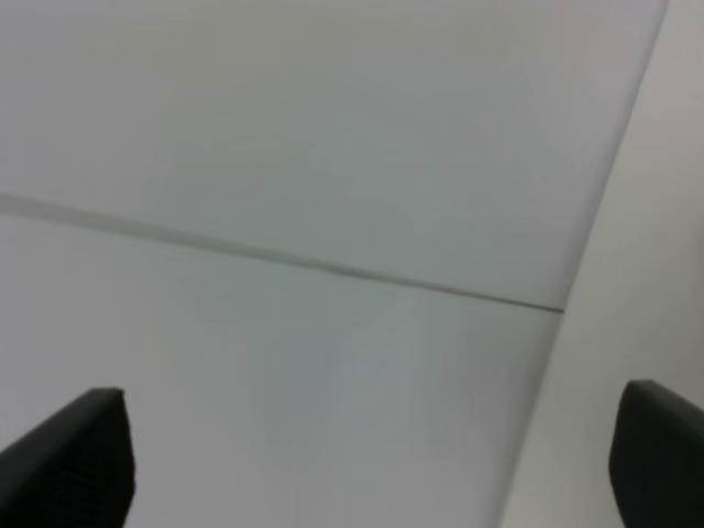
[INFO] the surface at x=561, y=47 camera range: 56 centimetres
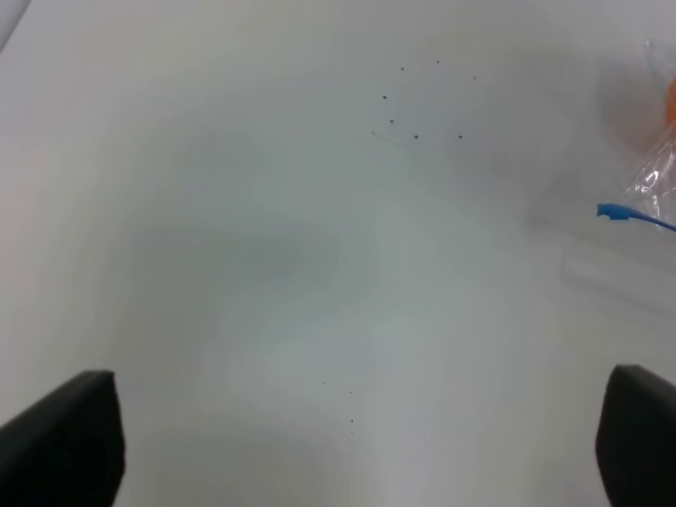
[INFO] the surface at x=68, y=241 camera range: 42 centimetres
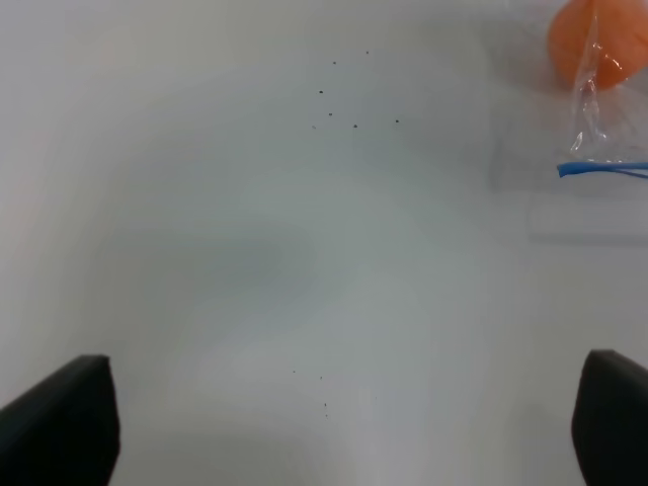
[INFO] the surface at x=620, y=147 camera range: 46 centimetres
